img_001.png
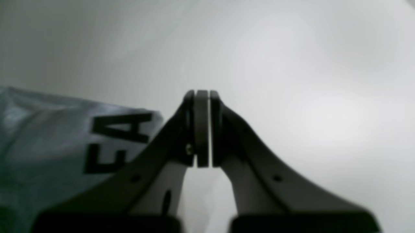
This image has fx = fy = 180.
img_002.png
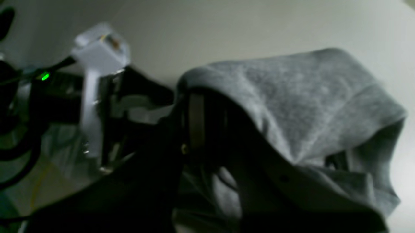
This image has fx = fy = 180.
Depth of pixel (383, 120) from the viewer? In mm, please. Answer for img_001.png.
approx. 194 mm
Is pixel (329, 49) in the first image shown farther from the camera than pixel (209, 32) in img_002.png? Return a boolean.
false
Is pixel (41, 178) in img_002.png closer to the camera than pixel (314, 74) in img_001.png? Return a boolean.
false
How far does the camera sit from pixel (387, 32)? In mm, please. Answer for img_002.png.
approx. 248 mm
